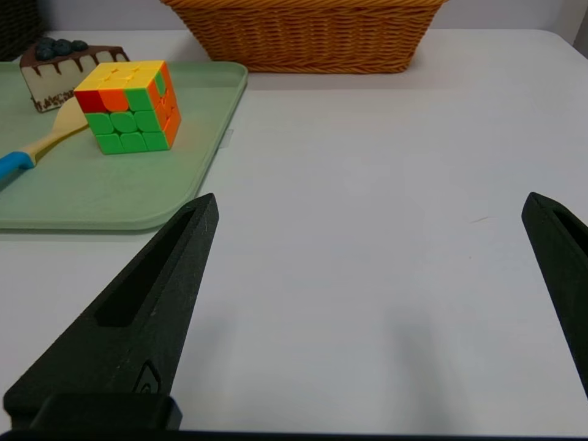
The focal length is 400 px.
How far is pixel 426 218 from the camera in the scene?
0.259m

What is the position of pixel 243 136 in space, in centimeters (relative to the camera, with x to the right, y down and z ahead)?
(-4.3, -7.2, 35.0)

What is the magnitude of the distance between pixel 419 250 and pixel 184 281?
0.177m

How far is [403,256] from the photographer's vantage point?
0.237m

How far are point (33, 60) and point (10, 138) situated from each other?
0.080 meters

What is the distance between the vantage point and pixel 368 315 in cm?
20.9

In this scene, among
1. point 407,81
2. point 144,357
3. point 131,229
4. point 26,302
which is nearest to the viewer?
point 144,357

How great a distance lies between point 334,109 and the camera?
0.379m

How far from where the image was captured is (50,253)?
0.863 ft

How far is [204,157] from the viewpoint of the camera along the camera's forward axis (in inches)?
12.38

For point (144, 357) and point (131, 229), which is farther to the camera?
point (131, 229)

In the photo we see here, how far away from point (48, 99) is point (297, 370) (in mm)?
368

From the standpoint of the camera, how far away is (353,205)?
0.901 ft

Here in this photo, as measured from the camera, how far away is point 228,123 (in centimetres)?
36.2

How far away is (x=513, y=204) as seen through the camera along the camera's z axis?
0.863ft

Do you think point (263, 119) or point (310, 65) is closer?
point (263, 119)

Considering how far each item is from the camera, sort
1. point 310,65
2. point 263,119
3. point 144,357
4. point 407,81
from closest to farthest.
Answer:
point 144,357 → point 263,119 → point 407,81 → point 310,65

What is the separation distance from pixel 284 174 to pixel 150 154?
11.4 cm

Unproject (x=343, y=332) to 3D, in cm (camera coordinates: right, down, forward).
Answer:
(2.6, 5.8, 20.3)

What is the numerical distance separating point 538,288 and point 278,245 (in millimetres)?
154

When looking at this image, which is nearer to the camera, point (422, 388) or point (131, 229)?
point (422, 388)

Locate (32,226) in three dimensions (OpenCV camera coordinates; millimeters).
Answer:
(-168, 4, 273)

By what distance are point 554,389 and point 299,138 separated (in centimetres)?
25.5
